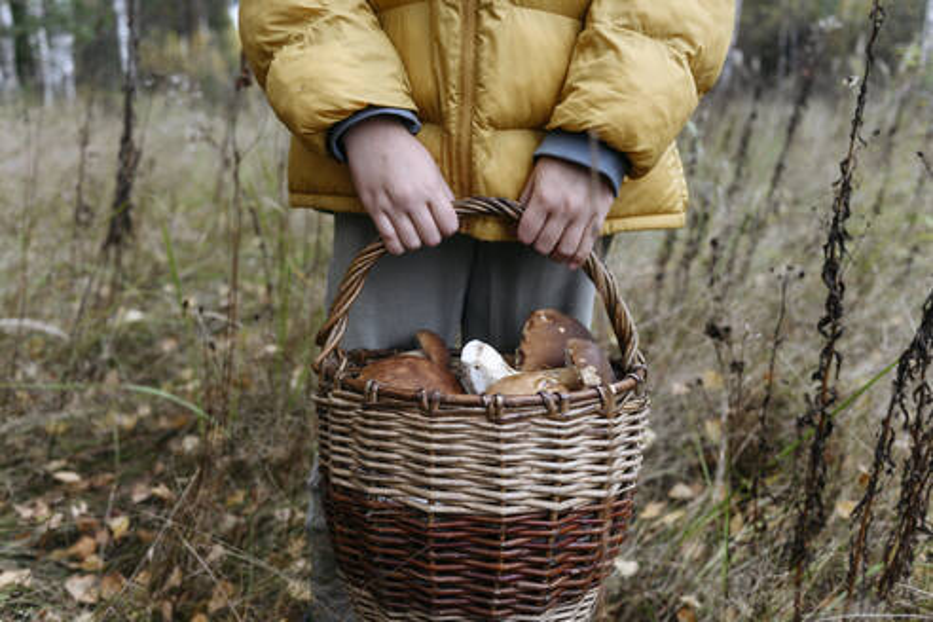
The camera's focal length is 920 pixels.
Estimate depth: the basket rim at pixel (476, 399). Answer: Around 0.824 metres.
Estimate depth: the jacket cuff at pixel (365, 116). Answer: Around 0.888 metres.
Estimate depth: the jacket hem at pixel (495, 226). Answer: Around 0.949 metres.
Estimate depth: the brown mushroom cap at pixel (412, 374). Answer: Around 0.908 metres.
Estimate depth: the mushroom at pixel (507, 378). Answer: Around 0.889 metres.
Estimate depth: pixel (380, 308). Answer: Around 1.062 metres.
